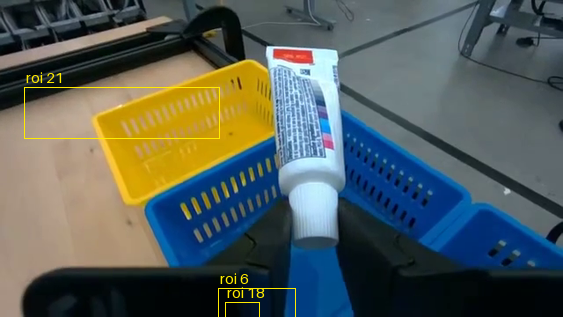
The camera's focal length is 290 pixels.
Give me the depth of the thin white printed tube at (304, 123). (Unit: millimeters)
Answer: 109
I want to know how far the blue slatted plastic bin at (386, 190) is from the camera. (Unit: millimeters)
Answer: 198
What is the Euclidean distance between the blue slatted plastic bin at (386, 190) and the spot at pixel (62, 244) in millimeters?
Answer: 242
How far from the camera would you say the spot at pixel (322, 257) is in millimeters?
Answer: 193
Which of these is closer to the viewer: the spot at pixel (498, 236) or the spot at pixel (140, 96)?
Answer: spot at pixel (498, 236)
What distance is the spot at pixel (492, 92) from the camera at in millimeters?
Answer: 1856
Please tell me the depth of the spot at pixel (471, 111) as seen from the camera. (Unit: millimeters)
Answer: 1719
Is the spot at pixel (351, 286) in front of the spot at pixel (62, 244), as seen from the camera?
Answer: yes
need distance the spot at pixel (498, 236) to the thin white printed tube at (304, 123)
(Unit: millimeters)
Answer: 123
